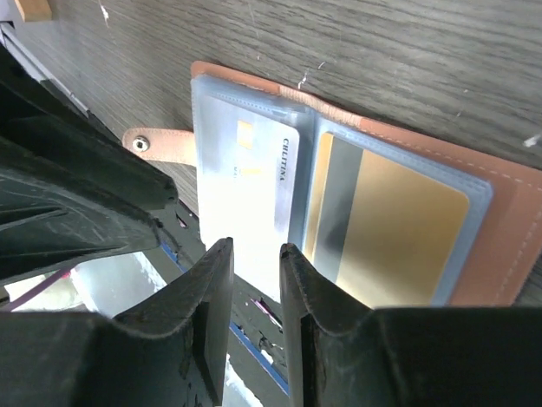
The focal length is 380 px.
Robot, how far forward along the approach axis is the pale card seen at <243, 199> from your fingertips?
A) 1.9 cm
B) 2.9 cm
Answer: B
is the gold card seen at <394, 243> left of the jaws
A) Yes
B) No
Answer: B
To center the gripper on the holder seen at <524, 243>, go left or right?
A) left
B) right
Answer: B
